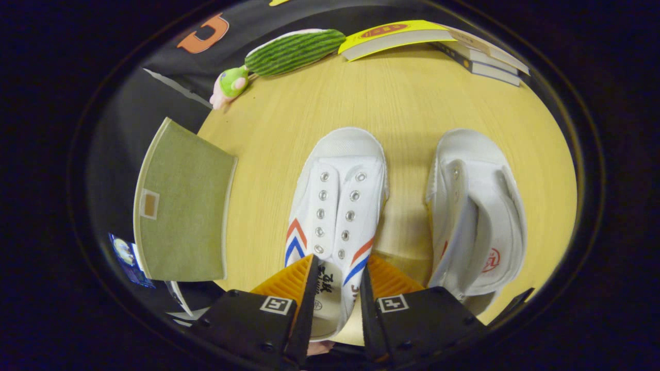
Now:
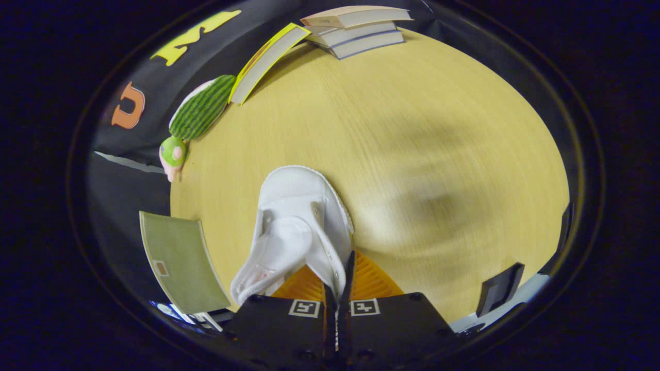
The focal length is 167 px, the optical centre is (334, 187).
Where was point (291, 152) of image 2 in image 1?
[424, 127]
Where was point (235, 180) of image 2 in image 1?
[329, 128]
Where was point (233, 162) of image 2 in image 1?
[331, 108]
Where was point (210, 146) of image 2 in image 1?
[291, 86]
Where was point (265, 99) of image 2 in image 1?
[385, 67]
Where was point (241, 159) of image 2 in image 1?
[345, 108]
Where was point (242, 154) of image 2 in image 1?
[348, 104]
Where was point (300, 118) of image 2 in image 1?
[434, 101]
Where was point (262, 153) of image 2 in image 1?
[382, 112]
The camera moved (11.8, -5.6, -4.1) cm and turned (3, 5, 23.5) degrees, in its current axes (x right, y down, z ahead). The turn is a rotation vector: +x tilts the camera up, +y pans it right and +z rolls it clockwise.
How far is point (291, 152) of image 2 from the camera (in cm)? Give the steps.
In image 1: (424, 127)
Lens distortion: too large to triangulate
Estimated depth ≈ 22.9 cm
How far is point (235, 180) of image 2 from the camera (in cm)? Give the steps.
In image 1: (329, 128)
Lens distortion: too large to triangulate
Estimated depth ≈ 26.4 cm
